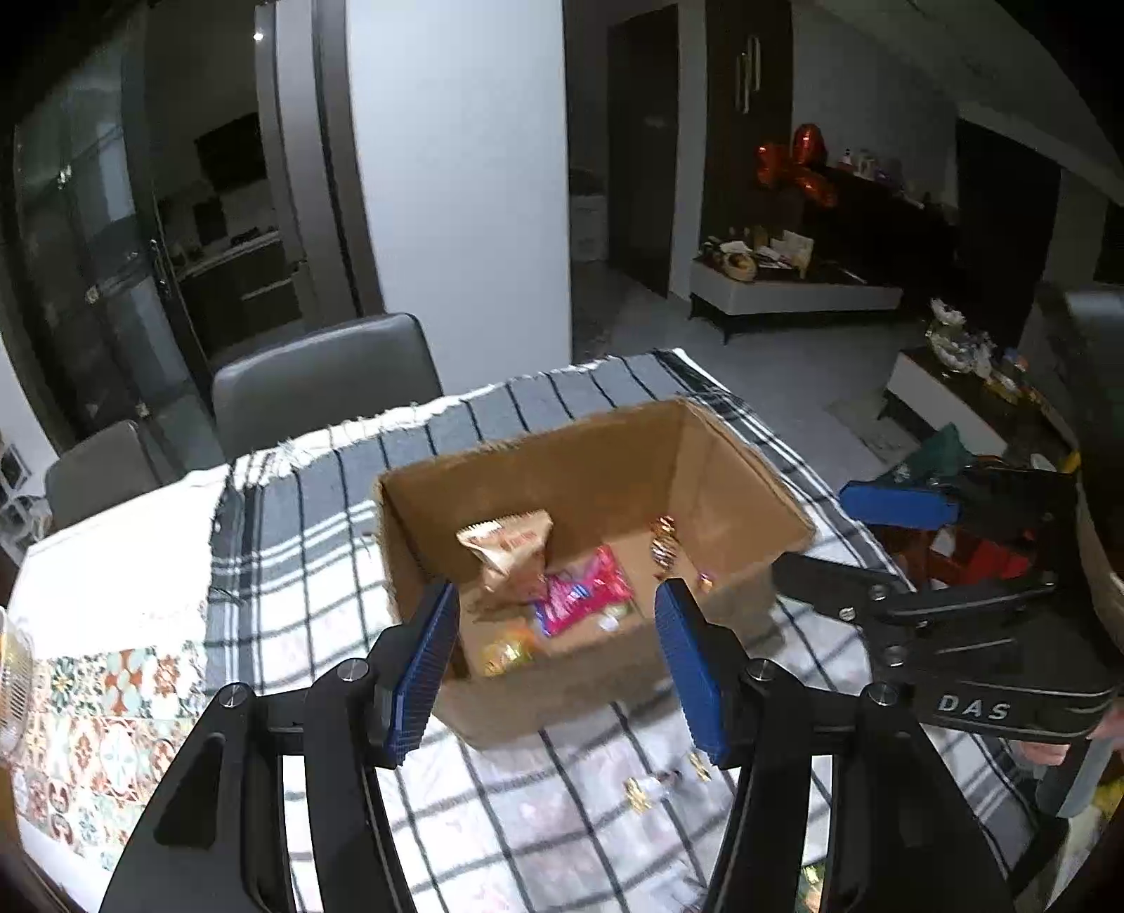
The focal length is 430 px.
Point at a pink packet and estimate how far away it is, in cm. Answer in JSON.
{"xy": [579, 590], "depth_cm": 33.2}
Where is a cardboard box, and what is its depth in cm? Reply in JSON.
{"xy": [606, 473], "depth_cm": 32.8}
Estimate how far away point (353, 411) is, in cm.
58.3
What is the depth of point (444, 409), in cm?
56.6
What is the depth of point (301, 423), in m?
0.561
